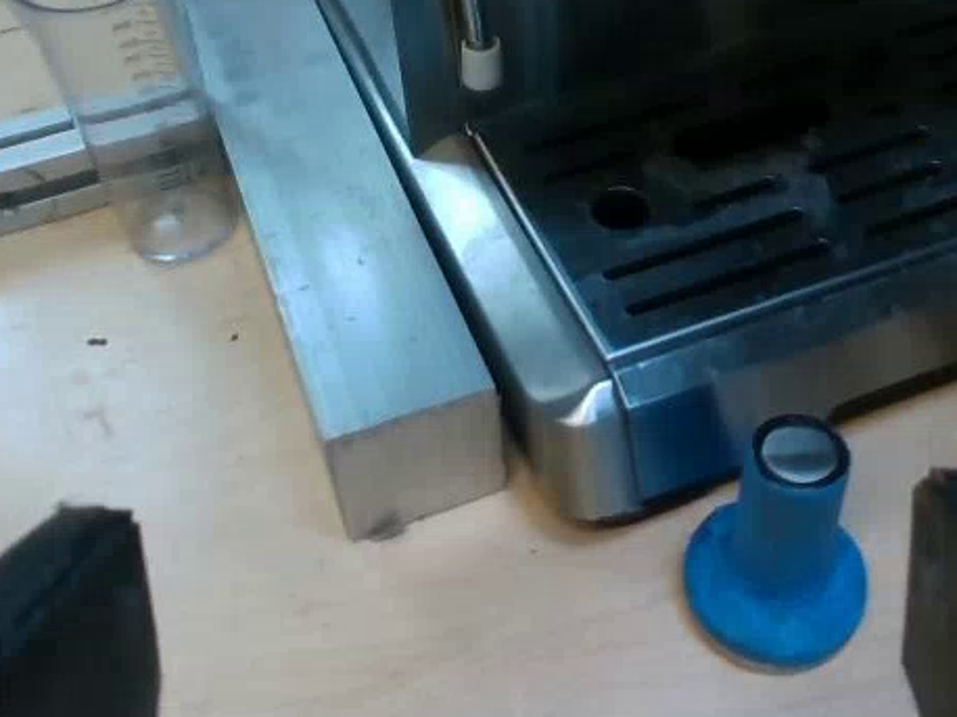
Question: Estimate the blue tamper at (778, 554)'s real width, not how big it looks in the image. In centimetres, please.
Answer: 4.8

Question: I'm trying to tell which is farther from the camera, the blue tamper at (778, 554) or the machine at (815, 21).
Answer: machine

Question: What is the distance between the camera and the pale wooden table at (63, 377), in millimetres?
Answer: 439

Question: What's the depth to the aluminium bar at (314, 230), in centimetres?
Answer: 40.6

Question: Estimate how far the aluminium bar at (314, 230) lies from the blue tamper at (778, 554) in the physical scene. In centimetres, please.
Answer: 17.6

